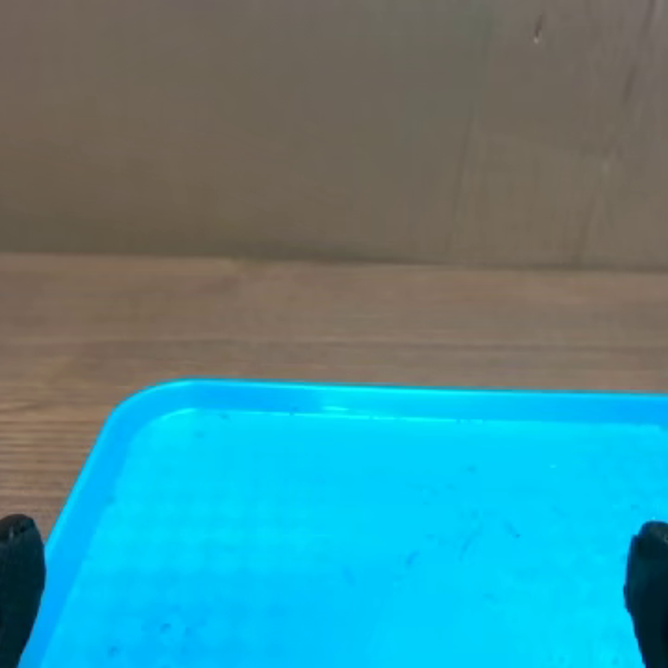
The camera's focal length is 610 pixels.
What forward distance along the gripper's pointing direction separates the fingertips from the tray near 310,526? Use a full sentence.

Measured along the approach axis, the fingertips are short of the tray near 310,526 by 6.4 in.

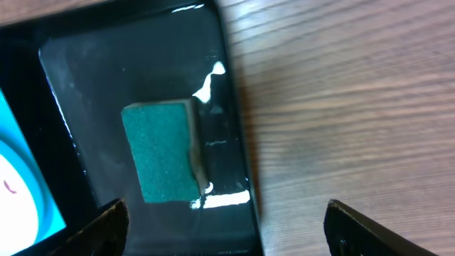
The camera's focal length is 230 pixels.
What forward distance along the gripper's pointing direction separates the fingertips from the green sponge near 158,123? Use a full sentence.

Measured along the approach axis, the fingertips are short of the green sponge near 158,123 by 4.0 in.

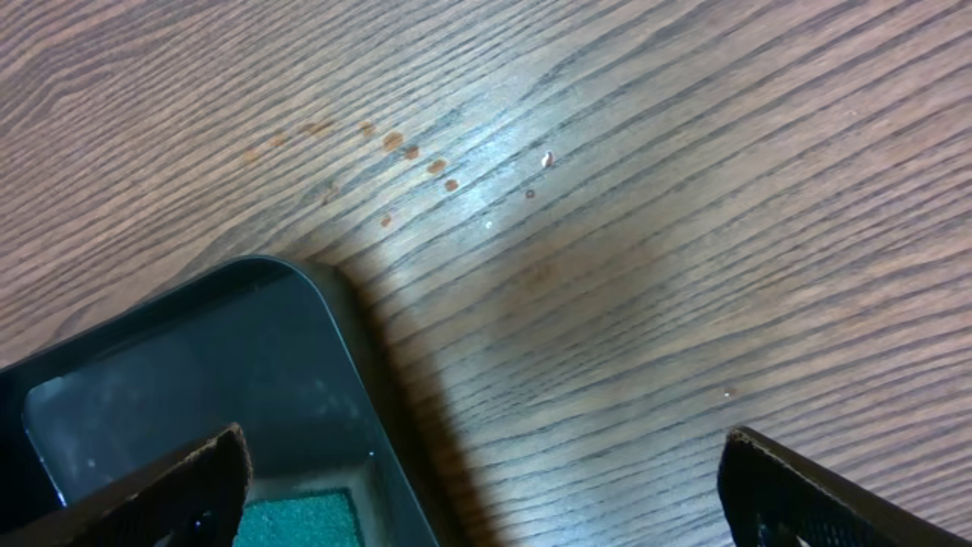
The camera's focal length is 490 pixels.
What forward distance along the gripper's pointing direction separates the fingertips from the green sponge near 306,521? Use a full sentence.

Measured along the approach axis, the fingertips are short of the green sponge near 306,521 by 2.2 in.

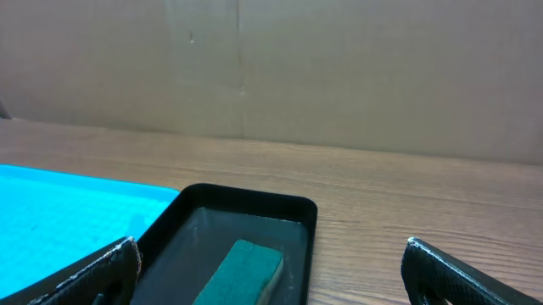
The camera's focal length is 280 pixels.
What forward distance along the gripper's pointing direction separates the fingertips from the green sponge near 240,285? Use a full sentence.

Measured along the approach axis, the fingertips are short of the green sponge near 240,285 by 4.3 in.

